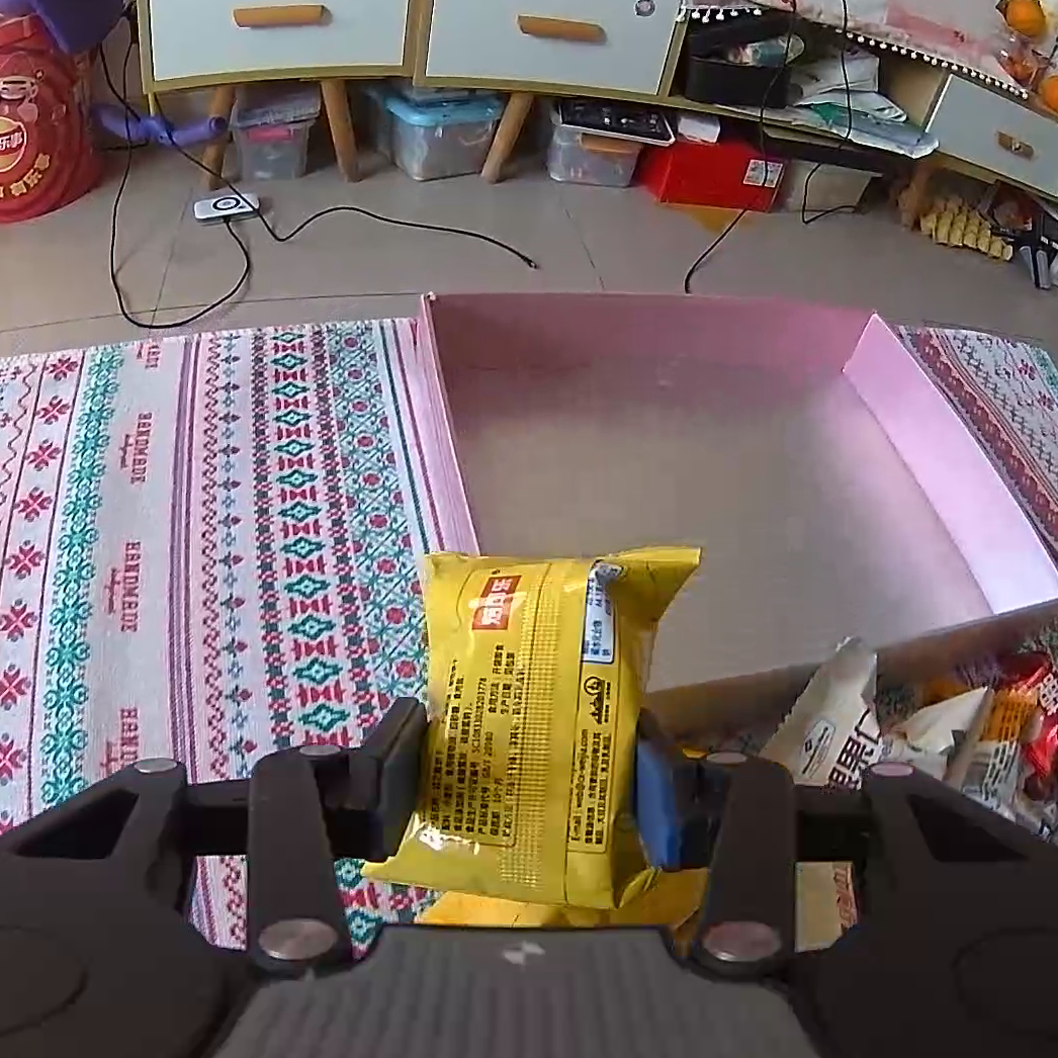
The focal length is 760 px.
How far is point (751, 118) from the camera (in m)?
1.05
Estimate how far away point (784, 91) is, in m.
1.02
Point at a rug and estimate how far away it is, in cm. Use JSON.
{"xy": [59, 569], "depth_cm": 25.3}
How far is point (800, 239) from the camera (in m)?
1.20
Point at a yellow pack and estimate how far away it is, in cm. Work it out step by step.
Position in the image: (542, 651)
Opposite edges: (499, 896), (560, 561)
Size in pixels = √((560 − 499)² + (896 − 561)²) = 341 px
Real size ≈ 6.3 cm
Depth = focal length × real size / size in pixels = 760 × 6.3 / 341 = 14.0 cm
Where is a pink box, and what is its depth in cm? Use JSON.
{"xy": [778, 437], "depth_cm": 36.0}
